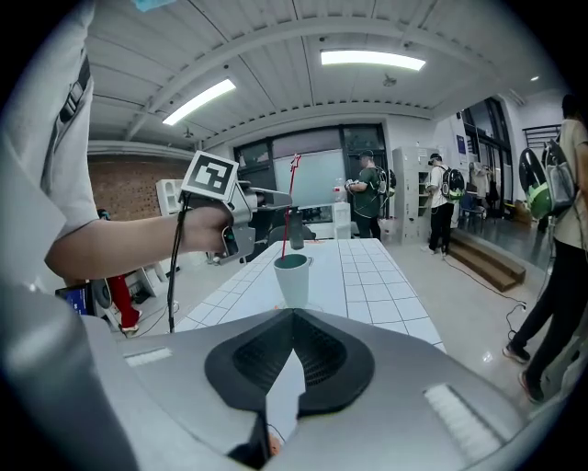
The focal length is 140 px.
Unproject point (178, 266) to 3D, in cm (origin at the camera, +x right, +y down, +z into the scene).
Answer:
(-268.0, 62.1, 266.1)

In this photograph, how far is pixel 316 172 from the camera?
9.866 feet

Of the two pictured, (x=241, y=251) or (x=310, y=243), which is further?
(x=310, y=243)

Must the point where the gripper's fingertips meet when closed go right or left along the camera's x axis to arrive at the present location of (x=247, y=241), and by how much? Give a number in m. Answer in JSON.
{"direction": "left", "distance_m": 0.067}

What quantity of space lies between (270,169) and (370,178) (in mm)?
2326

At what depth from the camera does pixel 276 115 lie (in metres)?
2.351

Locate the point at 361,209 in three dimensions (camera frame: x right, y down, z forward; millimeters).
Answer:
(1012, -455, 1950)

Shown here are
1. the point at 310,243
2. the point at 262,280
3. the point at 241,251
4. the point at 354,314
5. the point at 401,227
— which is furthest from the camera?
the point at 401,227

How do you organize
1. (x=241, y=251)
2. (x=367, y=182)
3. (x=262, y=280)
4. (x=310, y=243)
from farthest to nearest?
1. (x=367, y=182)
2. (x=310, y=243)
3. (x=262, y=280)
4. (x=241, y=251)

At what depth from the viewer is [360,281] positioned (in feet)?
1.275

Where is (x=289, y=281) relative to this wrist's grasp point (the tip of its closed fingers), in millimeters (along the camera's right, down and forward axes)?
(-2, 34, 178)

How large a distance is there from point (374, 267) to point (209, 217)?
502 mm

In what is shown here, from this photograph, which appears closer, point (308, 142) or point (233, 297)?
point (233, 297)

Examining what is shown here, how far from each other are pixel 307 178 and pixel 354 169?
109.2cm

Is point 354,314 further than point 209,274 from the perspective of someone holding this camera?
No

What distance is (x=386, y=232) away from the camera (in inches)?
102.31

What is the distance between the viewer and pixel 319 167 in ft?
9.721

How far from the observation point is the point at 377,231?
220.8cm

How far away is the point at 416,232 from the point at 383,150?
191.7cm

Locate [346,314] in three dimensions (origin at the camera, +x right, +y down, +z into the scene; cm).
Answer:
(12.0, 17.0, 28.5)

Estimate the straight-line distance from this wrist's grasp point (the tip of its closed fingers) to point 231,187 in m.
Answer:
0.160

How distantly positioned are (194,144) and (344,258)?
14.230ft

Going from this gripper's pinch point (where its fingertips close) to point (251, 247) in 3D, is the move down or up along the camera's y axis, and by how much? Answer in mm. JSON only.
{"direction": "up", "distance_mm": 39}

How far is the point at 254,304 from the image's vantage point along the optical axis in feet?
1.177

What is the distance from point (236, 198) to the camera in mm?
182

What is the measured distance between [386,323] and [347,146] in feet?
11.375

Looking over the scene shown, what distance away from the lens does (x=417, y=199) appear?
6.689 feet
